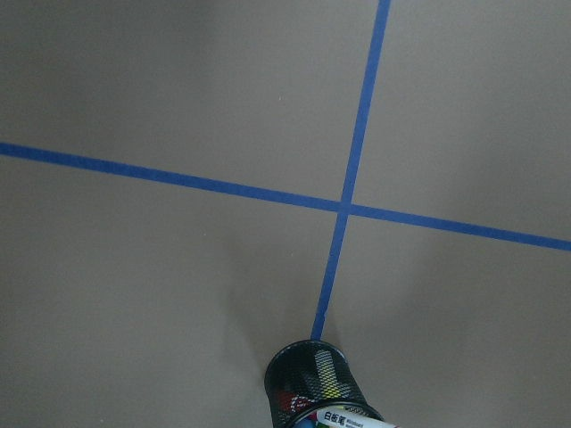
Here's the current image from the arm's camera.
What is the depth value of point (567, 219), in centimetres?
Approximately 40.5 centimetres
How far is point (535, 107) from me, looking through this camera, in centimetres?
Approximately 37.8 centimetres
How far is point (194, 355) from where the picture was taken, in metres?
Approximately 0.378 metres
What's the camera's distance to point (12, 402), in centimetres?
Approximately 36.3 centimetres
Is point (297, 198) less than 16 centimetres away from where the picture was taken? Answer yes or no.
No
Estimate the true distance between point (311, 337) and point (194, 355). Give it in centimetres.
Approximately 11.1 centimetres
